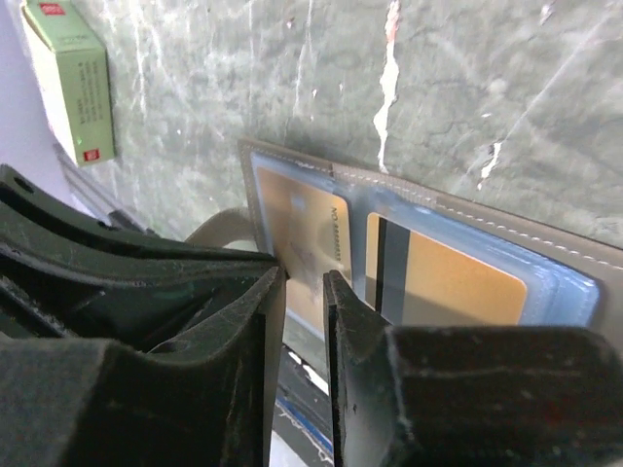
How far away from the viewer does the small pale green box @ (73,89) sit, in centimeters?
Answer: 26.8 cm
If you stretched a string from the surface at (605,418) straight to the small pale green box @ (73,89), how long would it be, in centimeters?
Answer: 32.9 cm
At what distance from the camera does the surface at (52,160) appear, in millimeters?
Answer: 527 mm
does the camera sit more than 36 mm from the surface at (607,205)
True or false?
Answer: true
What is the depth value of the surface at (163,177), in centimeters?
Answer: 28.1 cm
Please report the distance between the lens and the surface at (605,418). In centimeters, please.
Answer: 2.9 cm
